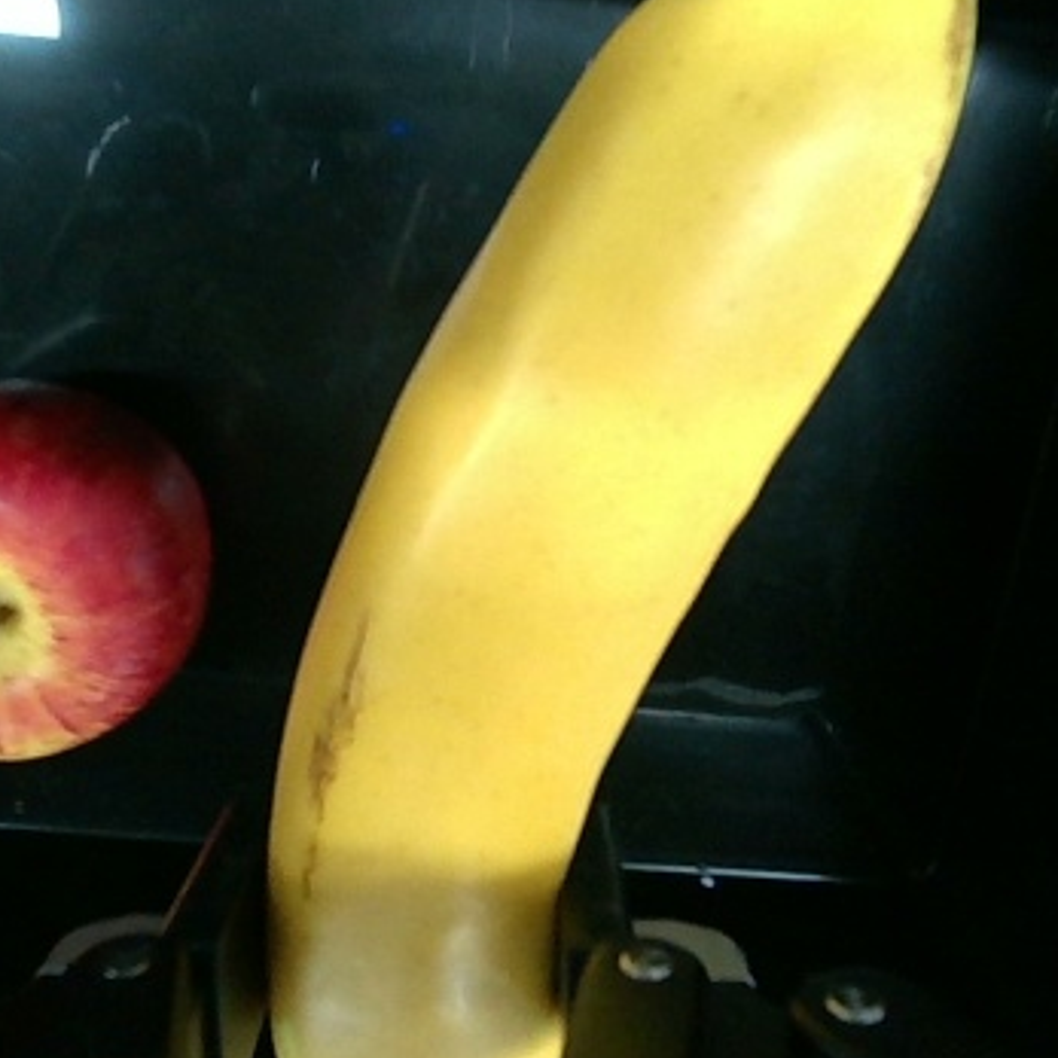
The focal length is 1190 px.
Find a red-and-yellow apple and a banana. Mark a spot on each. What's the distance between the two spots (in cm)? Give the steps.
Red-and-yellow apple: at (16, 571), depth ≈ 21.3 cm
Banana: at (605, 547), depth ≈ 11.6 cm
Difference in the image plane ≈ 9.7 cm
Depth difference = 21.3 - 11.6 = 9.7 cm
Straight-line distance = √(difference in the image plane² + depth difference²) = √(9.7² + 9.7²) = 13.7 cm
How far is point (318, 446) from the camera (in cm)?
27.6
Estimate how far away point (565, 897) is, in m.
0.136
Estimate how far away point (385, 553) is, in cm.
11.9
